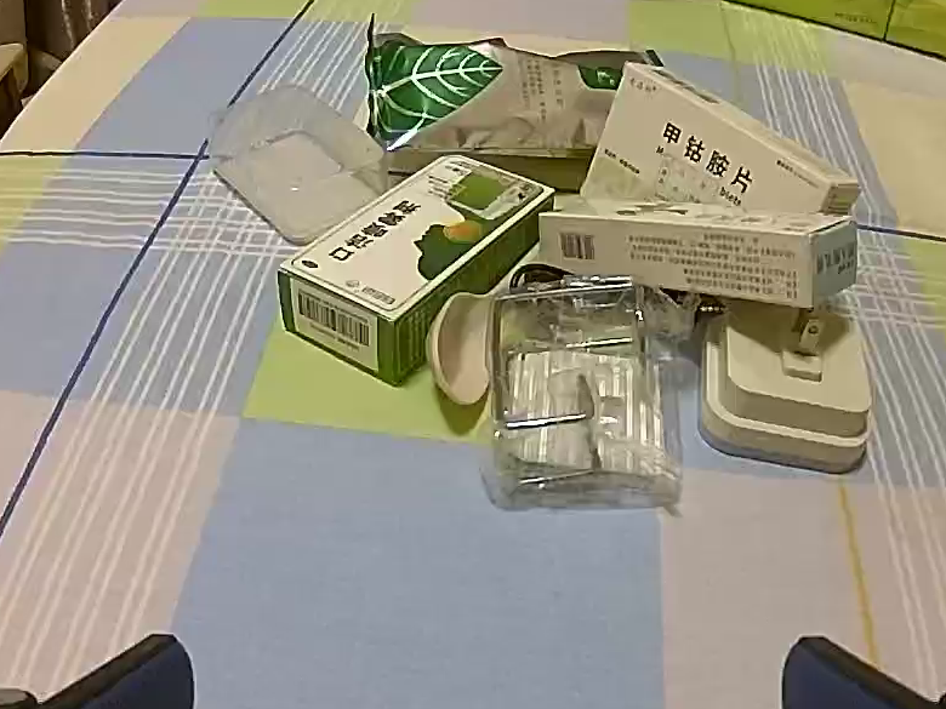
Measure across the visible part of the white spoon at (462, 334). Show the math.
True size ≈ 4.1 cm
Opposite edges: (452, 403), (469, 294)
Size in the image = √((469 − 452)² + (403 − 294)²) = 110 px
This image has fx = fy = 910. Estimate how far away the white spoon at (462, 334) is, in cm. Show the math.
Depth = focal length × true size ÷ size in the image = 910 × 4.1 ÷ 110 = 33.9 cm
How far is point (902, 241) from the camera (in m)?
0.42
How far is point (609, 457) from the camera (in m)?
0.30
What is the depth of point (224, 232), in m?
0.39
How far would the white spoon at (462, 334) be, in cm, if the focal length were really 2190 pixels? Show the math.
Depth = focal length × true size ÷ size in the image = 2190 × 4.1 ÷ 110 = 81.6 cm
